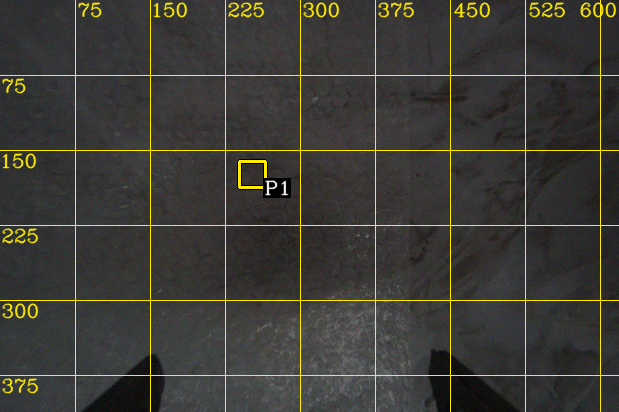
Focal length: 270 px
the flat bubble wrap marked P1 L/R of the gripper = left
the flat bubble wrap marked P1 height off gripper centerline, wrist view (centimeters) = up 3.6
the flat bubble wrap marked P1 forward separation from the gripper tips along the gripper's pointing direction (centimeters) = 8.1
